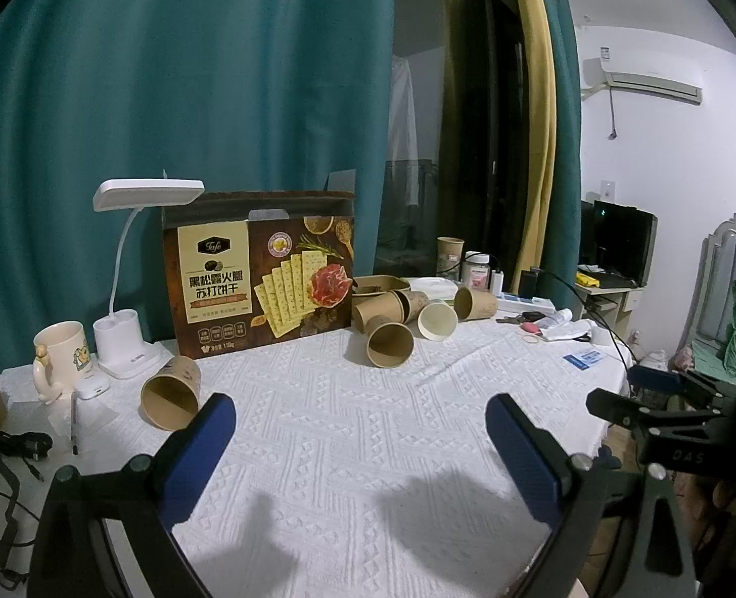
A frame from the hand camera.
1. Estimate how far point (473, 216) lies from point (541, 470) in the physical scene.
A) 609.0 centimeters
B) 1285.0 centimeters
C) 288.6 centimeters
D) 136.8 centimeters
D
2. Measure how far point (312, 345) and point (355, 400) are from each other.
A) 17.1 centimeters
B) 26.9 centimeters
A
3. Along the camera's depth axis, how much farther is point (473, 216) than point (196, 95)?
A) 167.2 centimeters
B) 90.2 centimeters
B
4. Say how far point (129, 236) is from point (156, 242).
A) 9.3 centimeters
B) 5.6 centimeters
B
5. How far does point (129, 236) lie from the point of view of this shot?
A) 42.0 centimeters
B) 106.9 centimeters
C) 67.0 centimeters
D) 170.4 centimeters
A
